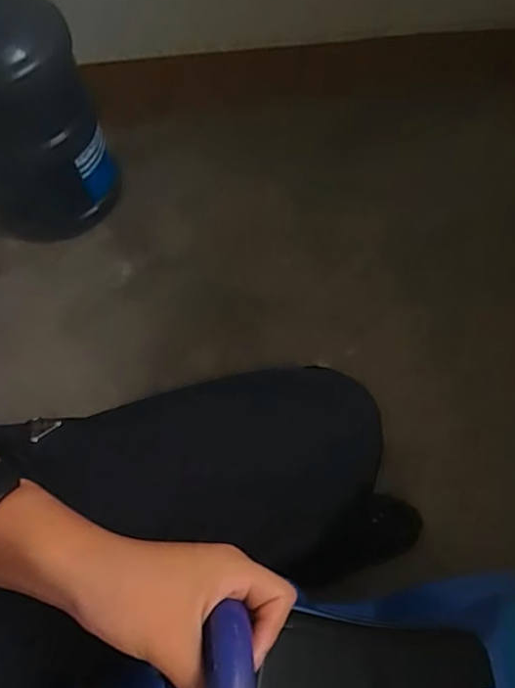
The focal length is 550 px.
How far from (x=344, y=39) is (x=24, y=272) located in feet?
2.586

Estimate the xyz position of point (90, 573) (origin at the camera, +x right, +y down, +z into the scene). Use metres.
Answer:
(-0.089, 0.124, 0.290)

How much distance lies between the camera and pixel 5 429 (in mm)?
401

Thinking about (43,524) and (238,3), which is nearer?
(43,524)

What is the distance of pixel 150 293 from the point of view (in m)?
1.100

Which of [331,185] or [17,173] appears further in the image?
[331,185]

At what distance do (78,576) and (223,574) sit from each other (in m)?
0.077

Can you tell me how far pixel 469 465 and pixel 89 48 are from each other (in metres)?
1.060

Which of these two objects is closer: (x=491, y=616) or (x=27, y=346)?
(x=491, y=616)

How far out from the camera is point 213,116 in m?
1.301

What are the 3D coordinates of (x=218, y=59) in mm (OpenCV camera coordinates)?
(-80, -591, 1216)

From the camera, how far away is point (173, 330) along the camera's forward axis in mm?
1073

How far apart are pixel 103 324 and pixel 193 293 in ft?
0.629

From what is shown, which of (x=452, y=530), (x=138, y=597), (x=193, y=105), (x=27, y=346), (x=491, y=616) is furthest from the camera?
(x=193, y=105)

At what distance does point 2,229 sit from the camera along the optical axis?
1.169 metres

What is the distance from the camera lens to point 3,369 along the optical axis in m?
1.100

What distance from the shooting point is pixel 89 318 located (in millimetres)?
1113

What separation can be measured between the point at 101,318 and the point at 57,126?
34.5cm

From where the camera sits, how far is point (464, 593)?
58.1cm

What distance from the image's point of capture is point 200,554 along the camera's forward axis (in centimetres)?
30.9

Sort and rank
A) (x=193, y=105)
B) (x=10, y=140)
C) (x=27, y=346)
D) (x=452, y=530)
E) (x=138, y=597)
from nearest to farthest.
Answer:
(x=138, y=597), (x=452, y=530), (x=10, y=140), (x=27, y=346), (x=193, y=105)

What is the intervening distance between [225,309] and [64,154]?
1.312ft

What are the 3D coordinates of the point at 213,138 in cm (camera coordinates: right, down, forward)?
(-10.0, -46.8, 132.7)
